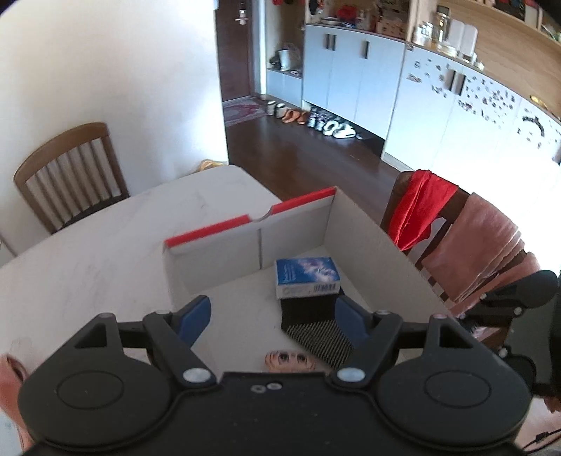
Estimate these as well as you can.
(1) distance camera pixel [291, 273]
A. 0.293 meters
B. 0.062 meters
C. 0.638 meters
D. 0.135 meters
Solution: A
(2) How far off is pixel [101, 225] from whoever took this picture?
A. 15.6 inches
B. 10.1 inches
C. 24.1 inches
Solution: A
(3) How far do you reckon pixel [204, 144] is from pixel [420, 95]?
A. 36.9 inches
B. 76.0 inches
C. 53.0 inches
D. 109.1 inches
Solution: C
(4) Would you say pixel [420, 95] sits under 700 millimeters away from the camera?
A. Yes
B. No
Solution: B
